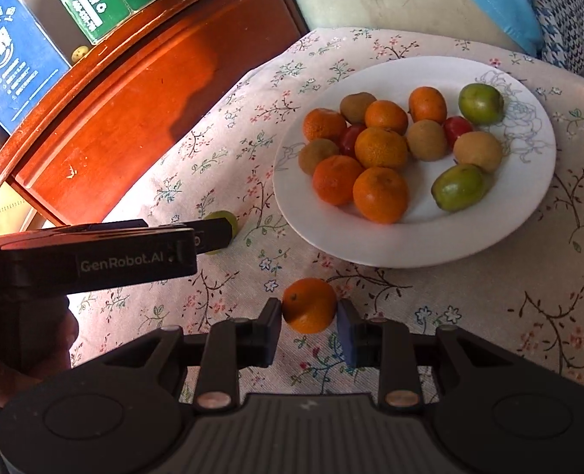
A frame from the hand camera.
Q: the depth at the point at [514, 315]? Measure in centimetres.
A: Around 12.5 cm.
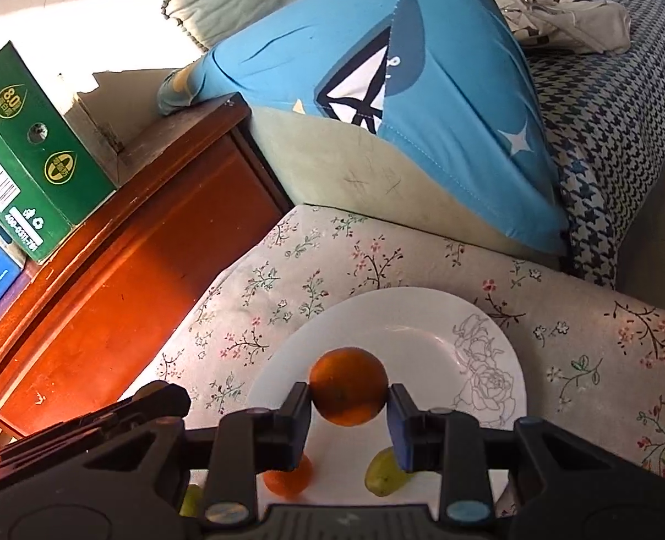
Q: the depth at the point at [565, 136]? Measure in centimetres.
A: Around 29.6 cm.
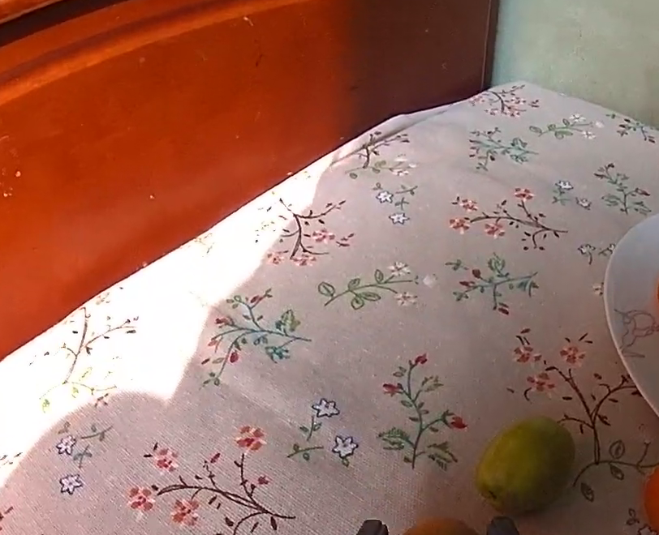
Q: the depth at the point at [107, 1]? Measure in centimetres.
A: Around 23.5 cm.
